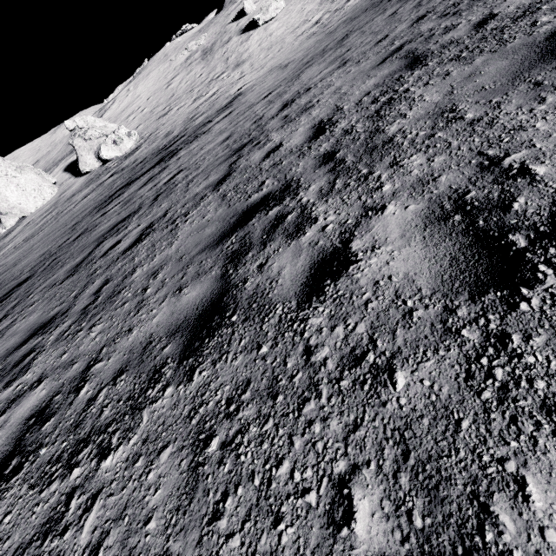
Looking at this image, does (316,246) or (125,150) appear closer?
(316,246)

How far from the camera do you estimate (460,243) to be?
176 cm

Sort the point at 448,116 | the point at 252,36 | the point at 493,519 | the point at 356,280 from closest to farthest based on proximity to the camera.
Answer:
the point at 493,519, the point at 356,280, the point at 448,116, the point at 252,36

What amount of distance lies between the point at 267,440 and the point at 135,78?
178ft

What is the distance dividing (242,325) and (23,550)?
189 centimetres

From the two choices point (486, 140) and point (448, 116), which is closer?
point (486, 140)

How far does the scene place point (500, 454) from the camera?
1.01 meters

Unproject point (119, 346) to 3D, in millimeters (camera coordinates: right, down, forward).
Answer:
(-1674, 720, 2936)

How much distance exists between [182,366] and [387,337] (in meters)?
1.56

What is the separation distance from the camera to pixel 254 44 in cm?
2739

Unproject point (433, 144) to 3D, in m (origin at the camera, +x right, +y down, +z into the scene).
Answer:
(1.54, -1.32, 2.76)

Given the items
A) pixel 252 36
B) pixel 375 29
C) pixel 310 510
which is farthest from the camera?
pixel 252 36

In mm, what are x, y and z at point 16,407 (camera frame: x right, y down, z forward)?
(-2858, 1412, 3043)

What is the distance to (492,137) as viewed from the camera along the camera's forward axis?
238cm

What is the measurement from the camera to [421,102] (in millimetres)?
3623

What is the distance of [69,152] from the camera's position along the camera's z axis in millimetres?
33000

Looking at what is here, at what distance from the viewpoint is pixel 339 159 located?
11.9 ft

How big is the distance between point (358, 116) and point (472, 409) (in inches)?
180

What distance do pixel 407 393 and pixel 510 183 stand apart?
1.66 meters

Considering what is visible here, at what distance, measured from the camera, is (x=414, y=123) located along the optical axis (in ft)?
10.8

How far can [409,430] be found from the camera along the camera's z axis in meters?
1.20

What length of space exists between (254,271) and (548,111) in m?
2.78

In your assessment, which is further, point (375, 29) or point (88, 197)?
point (88, 197)
